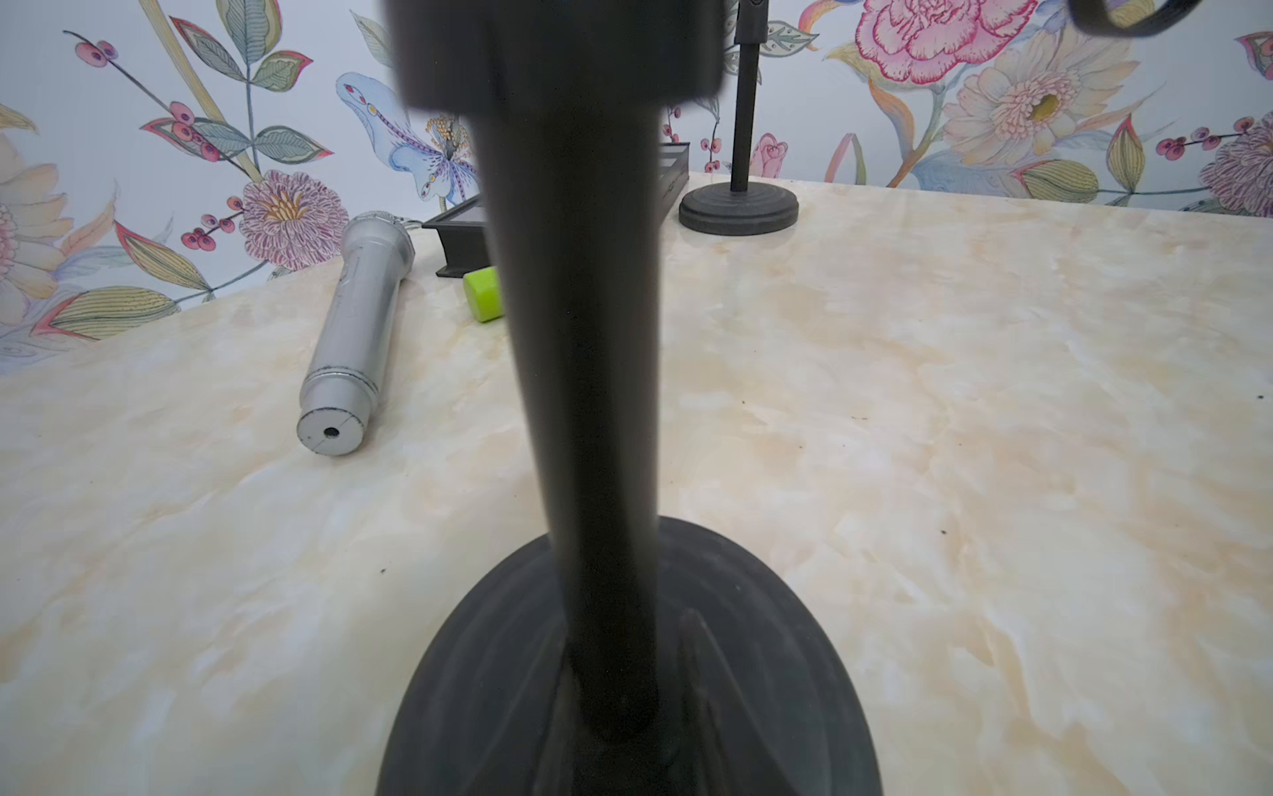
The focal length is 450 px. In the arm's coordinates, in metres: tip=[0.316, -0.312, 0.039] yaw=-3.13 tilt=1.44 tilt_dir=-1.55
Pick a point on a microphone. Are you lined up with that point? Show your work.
Microphone: at (359, 324)
Where the gripper would land if lowered straight down: (639, 725)
Error right in the image ≈ -0.149 m
Error up in the image ≈ 0.170 m
Image right, in the arm's axes = (cos(yaw), sin(yaw)) = (cos(-3.13), sin(-3.13)) = (-1.000, -0.012)
Image up, in the arm's axes = (-sin(yaw), cos(yaw)) = (0.012, -1.000)
Move = error right × image right + error up × image up = -0.149 × (-1.000, -0.012) + 0.170 × (0.012, -1.000) = (0.151, -0.168) m
Goal = tip + move = (0.316, -0.312) + (0.151, -0.168) = (0.467, -0.480) m
Distance to move = √(0.151² + (-0.168)²) = 0.226 m
Lined up (within 0.02 m)? 0.226 ≥ 0.02, so no
